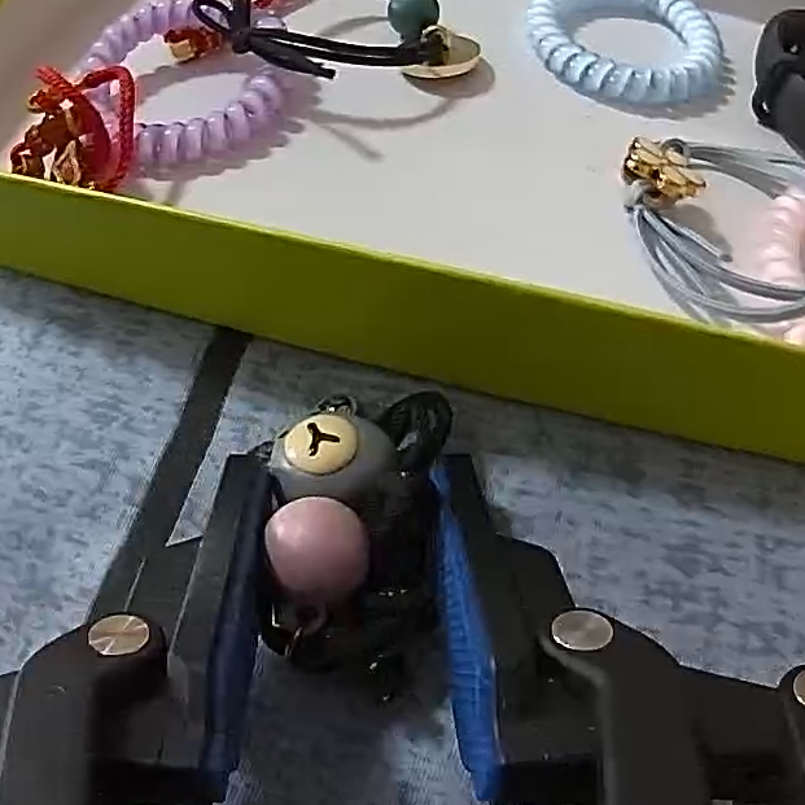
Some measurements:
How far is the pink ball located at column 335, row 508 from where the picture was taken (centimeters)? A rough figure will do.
about 10 centimeters
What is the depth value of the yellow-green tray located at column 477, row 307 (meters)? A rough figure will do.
about 0.11 meters
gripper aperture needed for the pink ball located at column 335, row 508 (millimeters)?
about 15 millimeters
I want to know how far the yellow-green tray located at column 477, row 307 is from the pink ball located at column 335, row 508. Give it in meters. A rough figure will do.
about 0.04 meters
